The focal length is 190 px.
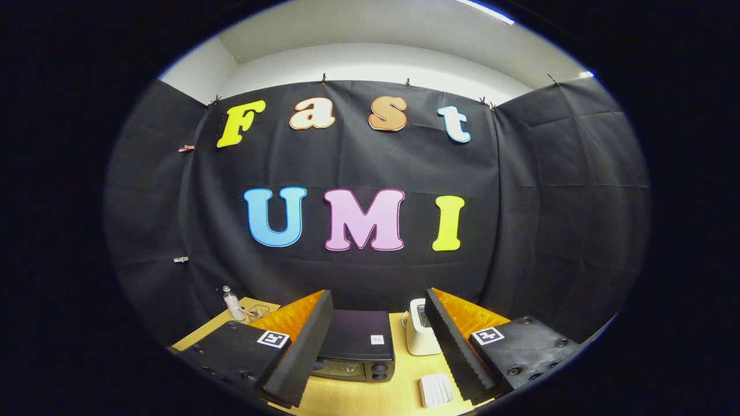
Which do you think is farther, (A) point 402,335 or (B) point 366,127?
(B) point 366,127

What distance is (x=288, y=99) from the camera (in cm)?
80.5

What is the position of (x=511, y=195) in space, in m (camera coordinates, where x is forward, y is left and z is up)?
(0.870, -0.767, 0.131)

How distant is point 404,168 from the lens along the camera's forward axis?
2.907 feet

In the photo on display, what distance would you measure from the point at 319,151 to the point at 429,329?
3.038 feet

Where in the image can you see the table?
(370, 398)

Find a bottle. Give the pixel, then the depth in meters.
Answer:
[232, 304], 0.517 meters

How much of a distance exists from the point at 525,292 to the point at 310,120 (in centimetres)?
157.1

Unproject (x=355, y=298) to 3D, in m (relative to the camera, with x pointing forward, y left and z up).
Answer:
(0.850, 0.102, -0.468)

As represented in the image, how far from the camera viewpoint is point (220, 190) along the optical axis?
2.504 feet

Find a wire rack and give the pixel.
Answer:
[258, 311]

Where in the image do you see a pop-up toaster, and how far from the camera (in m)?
[418, 333], 0.405 m

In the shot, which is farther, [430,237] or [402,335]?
[430,237]

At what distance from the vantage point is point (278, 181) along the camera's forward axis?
82.1cm

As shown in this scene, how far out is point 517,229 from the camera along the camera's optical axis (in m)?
0.82

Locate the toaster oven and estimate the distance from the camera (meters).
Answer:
(356, 345), 0.313 meters

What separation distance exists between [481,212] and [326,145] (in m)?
0.91

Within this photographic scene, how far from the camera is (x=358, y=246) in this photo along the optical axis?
859 millimetres

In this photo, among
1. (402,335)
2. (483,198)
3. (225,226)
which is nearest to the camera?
(402,335)

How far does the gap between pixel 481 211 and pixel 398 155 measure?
569mm

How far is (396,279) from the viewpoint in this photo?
86.9 cm

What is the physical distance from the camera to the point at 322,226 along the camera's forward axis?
848mm
